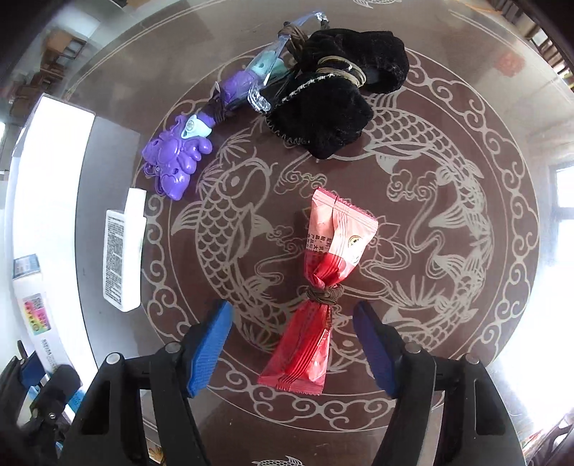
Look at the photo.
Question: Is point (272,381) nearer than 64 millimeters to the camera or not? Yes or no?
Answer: No.

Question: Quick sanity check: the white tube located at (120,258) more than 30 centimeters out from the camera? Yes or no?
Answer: No.

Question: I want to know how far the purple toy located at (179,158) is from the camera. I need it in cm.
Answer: Somewhere near 12.5 centimeters.

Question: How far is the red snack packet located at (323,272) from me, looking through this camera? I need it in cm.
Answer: That's 10.0 centimeters.

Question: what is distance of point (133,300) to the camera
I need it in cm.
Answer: Estimated at 15.2 centimeters.

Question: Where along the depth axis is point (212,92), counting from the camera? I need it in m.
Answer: 0.137 meters.

